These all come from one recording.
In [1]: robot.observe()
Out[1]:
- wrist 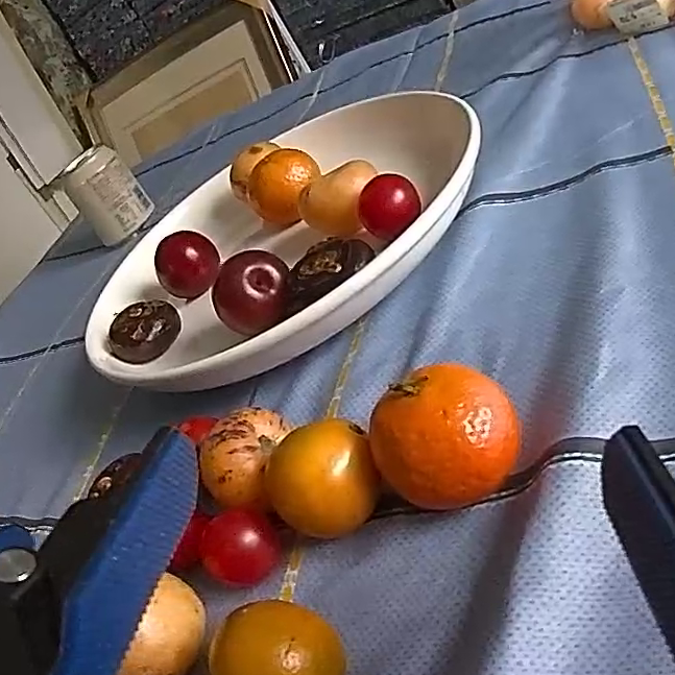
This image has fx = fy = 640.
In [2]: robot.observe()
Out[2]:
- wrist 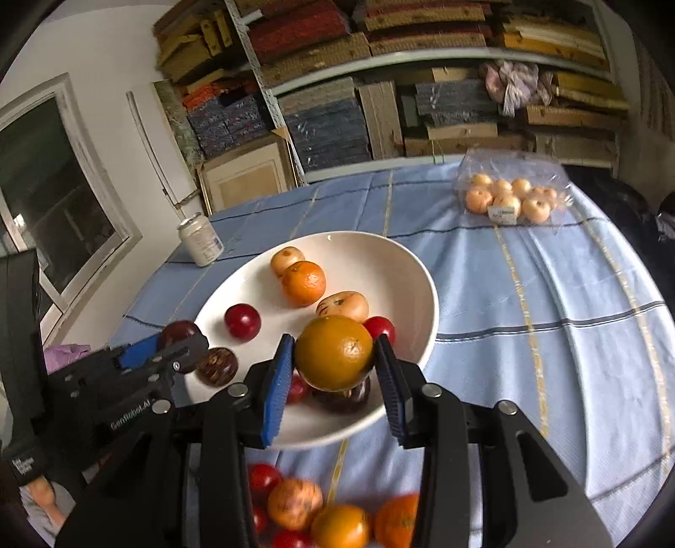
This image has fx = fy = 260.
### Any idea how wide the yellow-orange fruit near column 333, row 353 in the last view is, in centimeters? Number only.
3.5

